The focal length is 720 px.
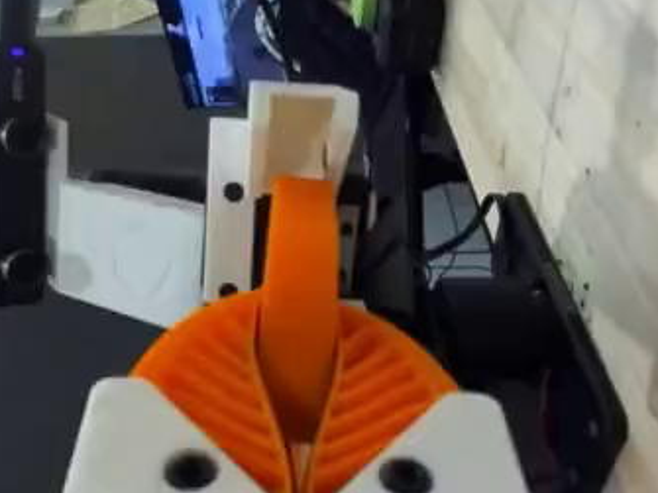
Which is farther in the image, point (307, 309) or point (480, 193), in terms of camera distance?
point (480, 193)

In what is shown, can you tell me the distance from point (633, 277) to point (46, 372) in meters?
2.458

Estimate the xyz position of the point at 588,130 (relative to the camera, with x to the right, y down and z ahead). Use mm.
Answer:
(138, -62, 397)

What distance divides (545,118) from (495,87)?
0.107 m

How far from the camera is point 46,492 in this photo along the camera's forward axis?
2.129 meters

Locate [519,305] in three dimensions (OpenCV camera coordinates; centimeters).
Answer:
(10.8, 3.4, 42.0)

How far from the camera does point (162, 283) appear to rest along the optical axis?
1.031 ft

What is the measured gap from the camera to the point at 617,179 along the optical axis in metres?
0.363

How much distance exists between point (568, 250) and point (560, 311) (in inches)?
1.48

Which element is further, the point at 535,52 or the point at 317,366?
the point at 535,52

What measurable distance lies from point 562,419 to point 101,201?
27.3cm

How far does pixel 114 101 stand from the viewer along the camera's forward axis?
10.427 feet

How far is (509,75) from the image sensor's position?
526mm

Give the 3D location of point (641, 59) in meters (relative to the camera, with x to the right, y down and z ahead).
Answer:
(0.141, -0.084, 0.340)

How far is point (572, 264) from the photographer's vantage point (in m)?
0.419

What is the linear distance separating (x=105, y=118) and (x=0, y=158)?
3062 millimetres

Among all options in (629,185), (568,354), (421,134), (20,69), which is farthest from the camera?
(421,134)

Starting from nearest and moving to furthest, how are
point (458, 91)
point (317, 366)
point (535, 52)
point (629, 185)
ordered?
point (317, 366), point (629, 185), point (535, 52), point (458, 91)

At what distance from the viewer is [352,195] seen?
0.294 meters

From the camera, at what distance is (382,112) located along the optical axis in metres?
1.079

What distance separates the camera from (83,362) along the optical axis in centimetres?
251.9

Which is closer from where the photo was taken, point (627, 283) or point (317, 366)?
point (317, 366)

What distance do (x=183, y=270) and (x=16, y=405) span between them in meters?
2.344
